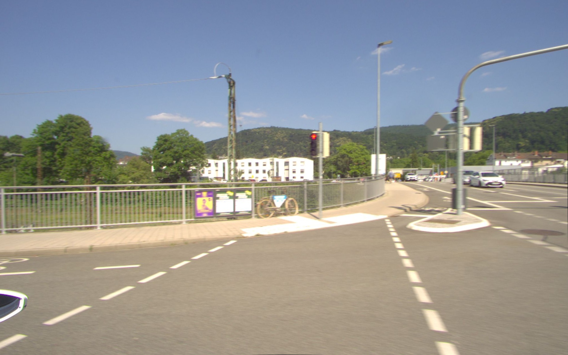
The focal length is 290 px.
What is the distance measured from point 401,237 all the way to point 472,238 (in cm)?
168

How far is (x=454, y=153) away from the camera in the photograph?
10.7 metres

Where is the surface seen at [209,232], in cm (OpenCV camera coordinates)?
(-211, 133, 812)

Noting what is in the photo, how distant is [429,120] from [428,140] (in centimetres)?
71

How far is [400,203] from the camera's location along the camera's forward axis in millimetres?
14813

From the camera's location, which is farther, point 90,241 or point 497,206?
point 497,206

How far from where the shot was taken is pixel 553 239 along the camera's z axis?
274 inches

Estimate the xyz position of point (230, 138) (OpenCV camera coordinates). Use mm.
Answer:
(-3662, -2870, 19548)

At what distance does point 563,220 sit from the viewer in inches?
379

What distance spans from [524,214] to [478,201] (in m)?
4.69

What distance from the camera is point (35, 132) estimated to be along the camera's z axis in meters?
79.7

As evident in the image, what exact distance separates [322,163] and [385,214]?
3.73 m

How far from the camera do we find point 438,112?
1079 centimetres

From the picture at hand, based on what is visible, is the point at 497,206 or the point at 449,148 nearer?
the point at 449,148

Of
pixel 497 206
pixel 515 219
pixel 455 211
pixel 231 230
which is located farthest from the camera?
pixel 497 206

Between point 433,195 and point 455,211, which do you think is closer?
point 455,211

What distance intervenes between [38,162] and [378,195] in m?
94.3

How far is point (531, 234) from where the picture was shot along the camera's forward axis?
7.54 m

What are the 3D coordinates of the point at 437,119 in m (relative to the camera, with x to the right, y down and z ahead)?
(5.71, -2.25, 10.79)

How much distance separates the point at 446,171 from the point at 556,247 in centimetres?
8255

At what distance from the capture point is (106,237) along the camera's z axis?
7.48 m

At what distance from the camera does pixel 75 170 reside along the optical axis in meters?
78.2

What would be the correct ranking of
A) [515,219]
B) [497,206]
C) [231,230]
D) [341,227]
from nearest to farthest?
[231,230], [341,227], [515,219], [497,206]
